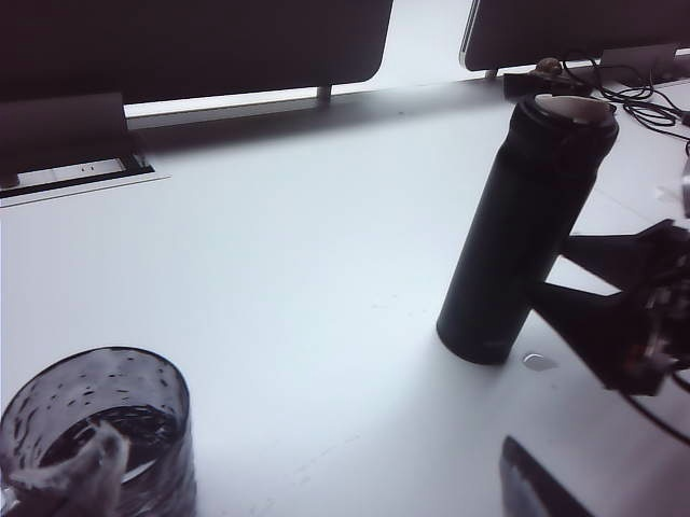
Query: Where in the image do you see the thermos, and how far from the camera (in cm)?
Result: 528,226, 32.6 cm
Query: Along the viewing direction, how far away is point 534,377? Use cm.
Result: 39.4
Query: does the cup near 98,432 sit further than 40 cm away from the lens
Reply YES or NO.
Result: NO
